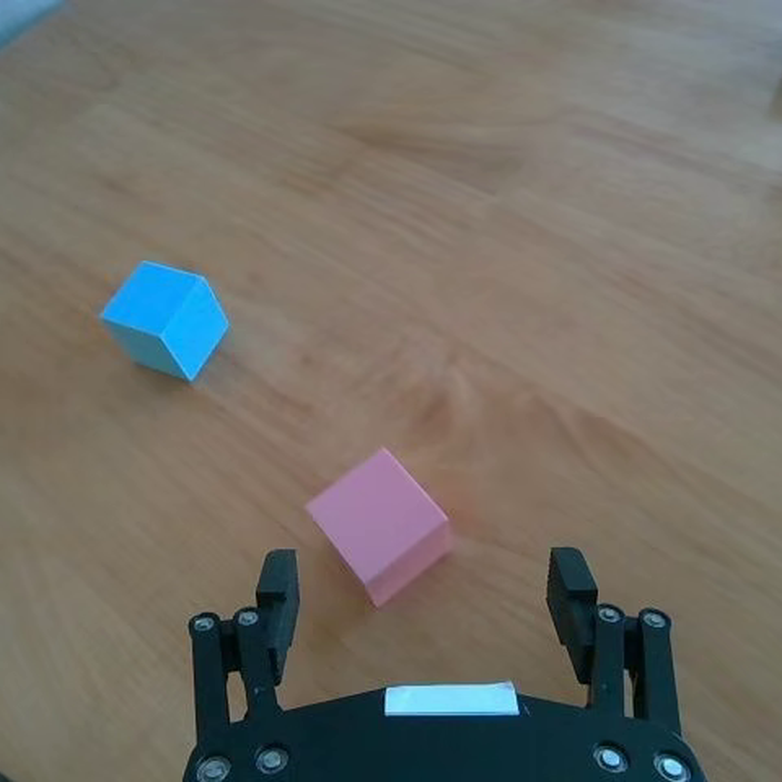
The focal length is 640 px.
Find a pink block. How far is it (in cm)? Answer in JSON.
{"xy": [388, 530], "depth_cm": 18.3}
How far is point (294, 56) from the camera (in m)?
0.37
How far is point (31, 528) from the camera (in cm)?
22.9
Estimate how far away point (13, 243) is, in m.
0.31
